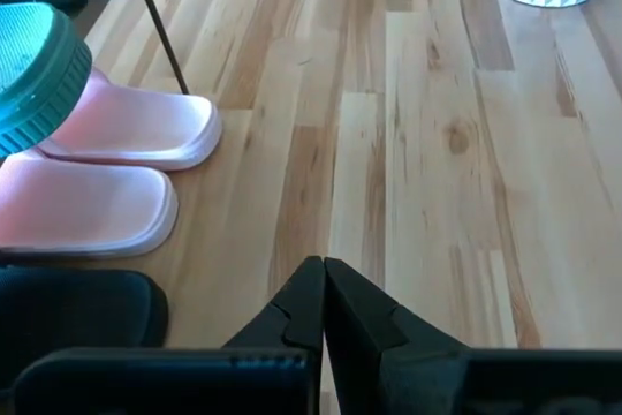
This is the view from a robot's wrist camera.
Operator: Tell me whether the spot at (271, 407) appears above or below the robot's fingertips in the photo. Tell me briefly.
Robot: In the photo, the spot at (271, 407) is below the robot's fingertips.
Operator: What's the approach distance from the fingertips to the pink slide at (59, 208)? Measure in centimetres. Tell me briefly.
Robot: Around 19.1 cm forward.
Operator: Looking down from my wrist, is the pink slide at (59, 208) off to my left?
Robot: Yes.
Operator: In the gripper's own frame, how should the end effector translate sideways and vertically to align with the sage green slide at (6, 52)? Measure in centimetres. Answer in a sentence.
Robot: Go 12.7 cm to the left and 6.5 cm up.
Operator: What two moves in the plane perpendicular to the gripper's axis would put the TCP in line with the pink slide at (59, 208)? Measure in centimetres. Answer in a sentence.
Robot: In the tool frame, pointing the fingers straight at the pink slide at (59, 208) calls for a shift of 20.5 cm to the left and 4.7 cm down.
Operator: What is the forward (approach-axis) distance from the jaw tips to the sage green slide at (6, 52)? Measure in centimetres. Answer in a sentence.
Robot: That'd be 6.5 cm.
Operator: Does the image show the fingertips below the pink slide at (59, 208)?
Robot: Yes.
